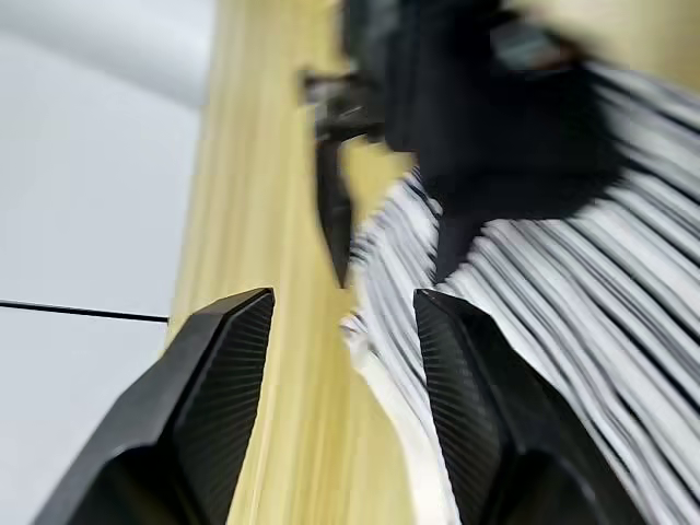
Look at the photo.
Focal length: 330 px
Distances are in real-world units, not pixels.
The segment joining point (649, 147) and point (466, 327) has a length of 5.7 in.
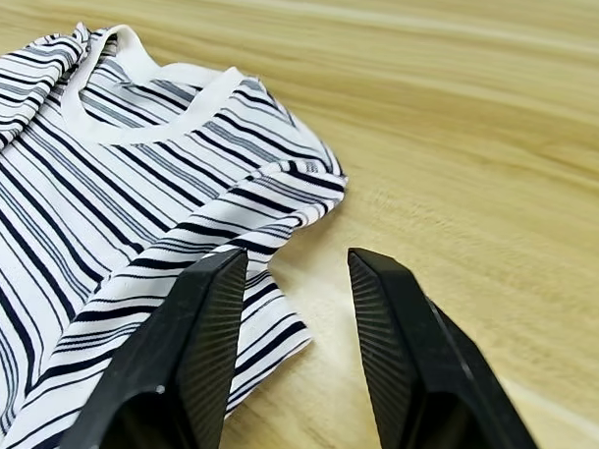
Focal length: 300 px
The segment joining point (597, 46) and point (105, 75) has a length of 13.1 in.
